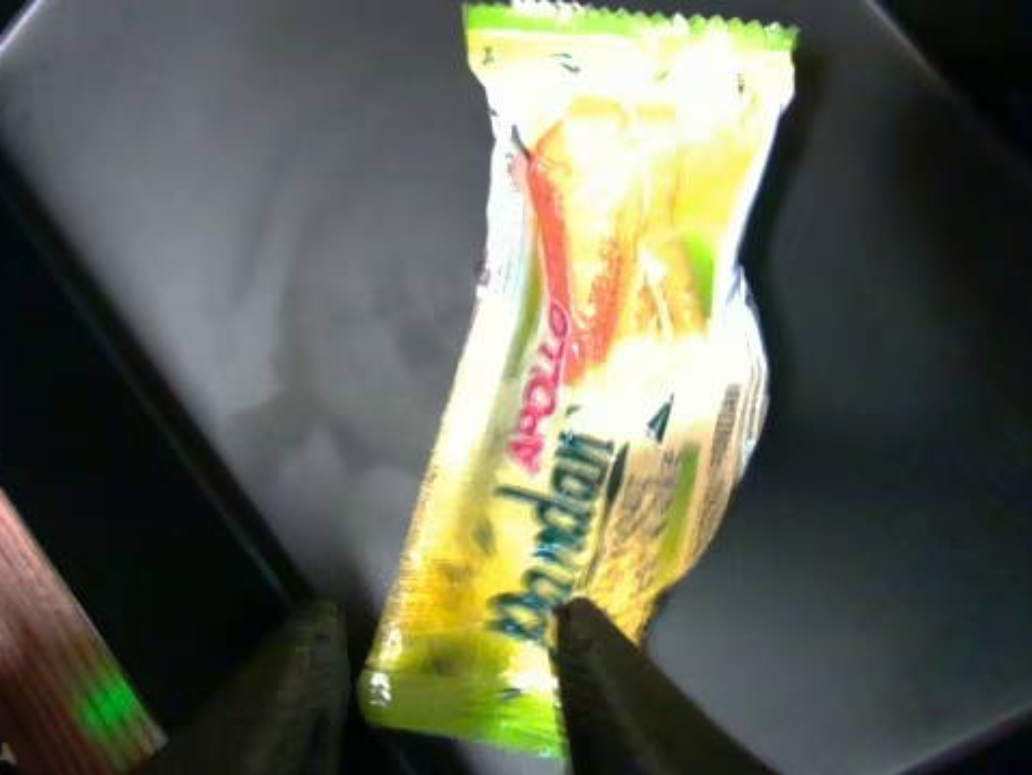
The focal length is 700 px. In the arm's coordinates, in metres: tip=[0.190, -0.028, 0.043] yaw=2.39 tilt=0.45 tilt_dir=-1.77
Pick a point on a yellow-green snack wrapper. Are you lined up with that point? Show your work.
Yellow-green snack wrapper: pixel (603, 413)
Spot straight below the gripper: (496, 533)
Offset right in the image ≈ 0.021 m
Offset up in the image ≈ 0.028 m
Image right, in the arm's axes = (cos(yaw), sin(yaw)) = (cos(2.39), sin(2.39)) = (-0.731, 0.683)
Image up, in the arm's axes = (-sin(yaw), cos(yaw)) = (-0.683, -0.731)
Move = offset right × image right + offset up × image up = 0.021 × (-0.731, 0.683) + 0.028 × (-0.683, -0.731) = (-0.034, -0.006) m
New position = tip + move = (0.190, -0.028) + (-0.034, -0.006) = (0.156, -0.034) m
Length of the move = √((-0.034)² + (-0.006)²) = 0.035 m
Lined up (within 0.02 m)? 0.035 ≥ 0.02, so no
